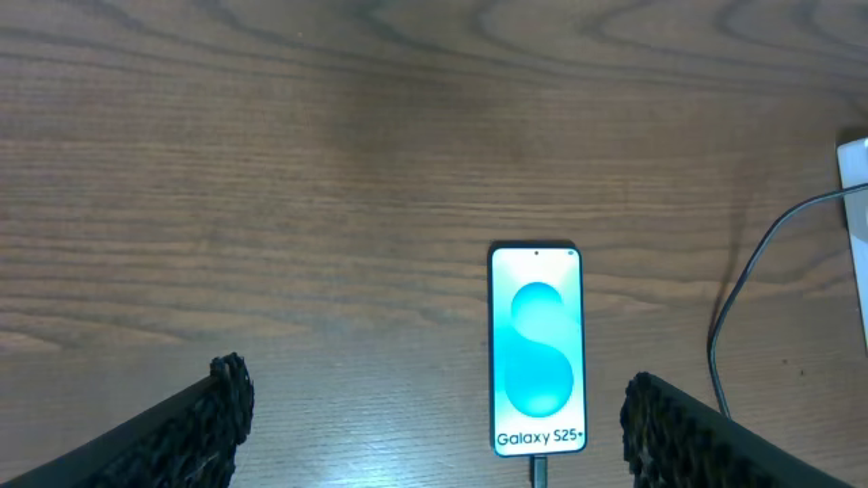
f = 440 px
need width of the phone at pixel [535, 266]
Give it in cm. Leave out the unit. 7.5
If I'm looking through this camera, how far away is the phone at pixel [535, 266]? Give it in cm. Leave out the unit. 34.3
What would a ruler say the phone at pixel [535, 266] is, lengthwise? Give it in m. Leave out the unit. 0.161
